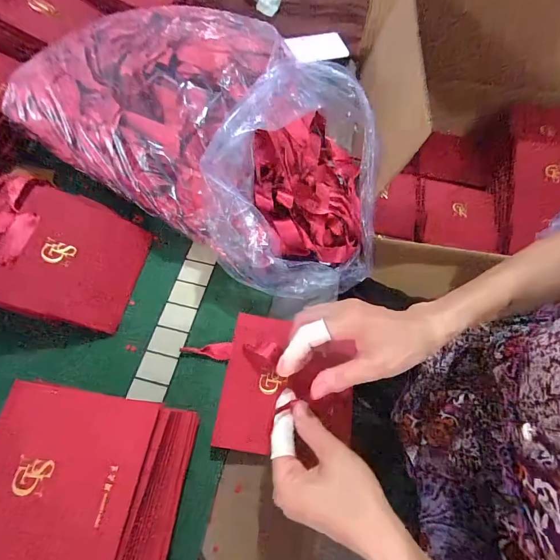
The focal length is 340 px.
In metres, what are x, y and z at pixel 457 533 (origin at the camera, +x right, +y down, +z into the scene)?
(0.184, 0.263, 0.351)

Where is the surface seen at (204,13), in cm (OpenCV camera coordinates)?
(-9.5, -33.5, 43.6)

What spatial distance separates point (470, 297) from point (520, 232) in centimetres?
42.5

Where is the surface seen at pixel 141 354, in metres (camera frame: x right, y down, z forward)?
(-0.159, 0.086, 0.396)

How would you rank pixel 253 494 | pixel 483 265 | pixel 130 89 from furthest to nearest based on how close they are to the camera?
pixel 483 265
pixel 130 89
pixel 253 494

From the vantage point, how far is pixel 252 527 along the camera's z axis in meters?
0.33

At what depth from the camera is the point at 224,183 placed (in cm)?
35.1

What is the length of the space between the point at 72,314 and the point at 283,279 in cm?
24.0

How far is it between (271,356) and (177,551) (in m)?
0.19

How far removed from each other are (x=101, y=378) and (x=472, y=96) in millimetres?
785

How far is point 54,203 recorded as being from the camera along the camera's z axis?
40.3 cm

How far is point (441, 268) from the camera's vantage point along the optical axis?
0.52m

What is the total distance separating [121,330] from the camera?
404mm

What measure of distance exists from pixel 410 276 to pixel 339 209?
6.96 inches

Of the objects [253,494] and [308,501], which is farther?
[253,494]

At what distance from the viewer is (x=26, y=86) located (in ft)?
1.47

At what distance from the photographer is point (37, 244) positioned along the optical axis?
38.8 cm

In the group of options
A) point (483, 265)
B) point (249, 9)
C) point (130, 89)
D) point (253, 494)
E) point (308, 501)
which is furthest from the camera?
point (249, 9)

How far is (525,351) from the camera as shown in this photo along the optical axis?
12.11 inches

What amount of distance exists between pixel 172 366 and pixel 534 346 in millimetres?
361

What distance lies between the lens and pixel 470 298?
326 millimetres

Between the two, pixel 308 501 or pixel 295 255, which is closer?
pixel 308 501
